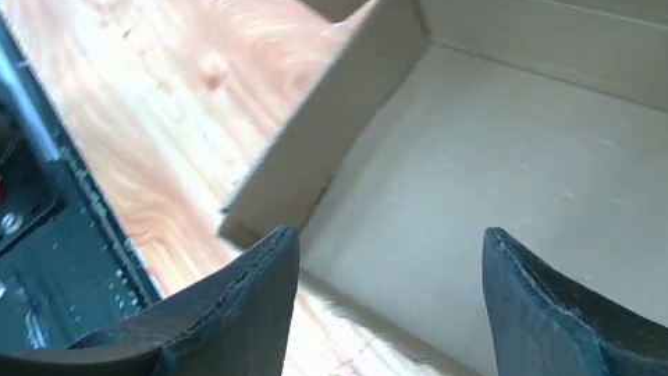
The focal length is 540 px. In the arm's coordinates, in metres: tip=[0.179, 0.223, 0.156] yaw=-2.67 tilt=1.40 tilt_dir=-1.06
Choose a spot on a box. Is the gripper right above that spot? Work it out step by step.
Box: at (551, 156)
Going straight down, the gripper lands at: (455, 352)
Offset right in the picture ~ 0.063 m
Offset up in the picture ~ 0.105 m
Picture right, in the arm's axes = (cos(yaw), sin(yaw)) = (cos(-2.67), sin(-2.67)) = (-0.891, -0.454)
Picture up, in the arm's axes = (-sin(yaw), cos(yaw)) = (0.454, -0.891)
Move = offset right * picture right + offset up * picture up = 0.063 * (-0.891, -0.454) + 0.105 * (0.454, -0.891) = (-0.008, -0.122) m
Goal = tip + move = (0.179, 0.223) + (-0.008, -0.122) = (0.171, 0.101) m
Length of the move = sqrt((-0.008)**2 + (-0.122)**2) = 0.122 m
Lined up (within 0.02 m)? 0.122 >= 0.02, so no
